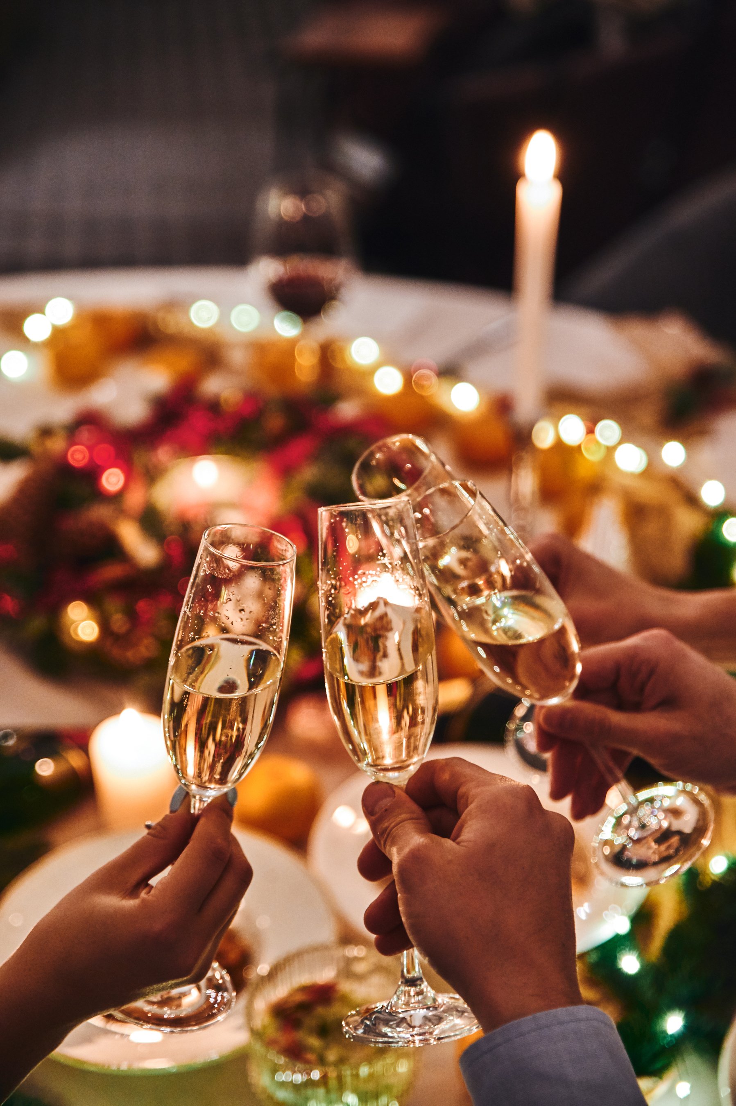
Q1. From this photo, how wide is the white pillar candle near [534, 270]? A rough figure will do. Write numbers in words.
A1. Three centimetres

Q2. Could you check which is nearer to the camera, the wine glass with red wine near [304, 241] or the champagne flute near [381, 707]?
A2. The champagne flute

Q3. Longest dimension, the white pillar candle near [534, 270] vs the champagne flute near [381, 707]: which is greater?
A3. The champagne flute

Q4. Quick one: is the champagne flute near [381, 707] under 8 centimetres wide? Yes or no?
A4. Yes

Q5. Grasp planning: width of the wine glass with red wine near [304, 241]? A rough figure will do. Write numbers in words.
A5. Eight centimetres

